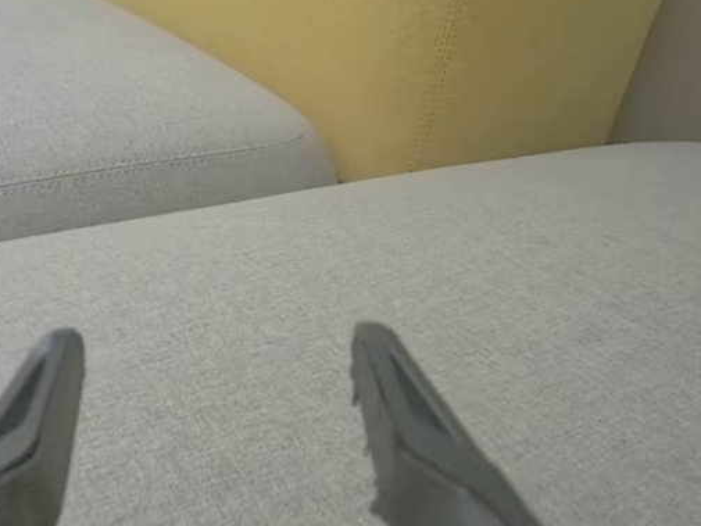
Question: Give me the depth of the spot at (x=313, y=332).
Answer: 10.6 in.

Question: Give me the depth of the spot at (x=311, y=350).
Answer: 10.1 in.

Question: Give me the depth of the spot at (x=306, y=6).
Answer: 27.5 in.

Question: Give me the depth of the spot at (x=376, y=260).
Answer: 13.1 in.

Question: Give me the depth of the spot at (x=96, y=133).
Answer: 20.0 in.

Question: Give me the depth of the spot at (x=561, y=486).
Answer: 8.7 in.

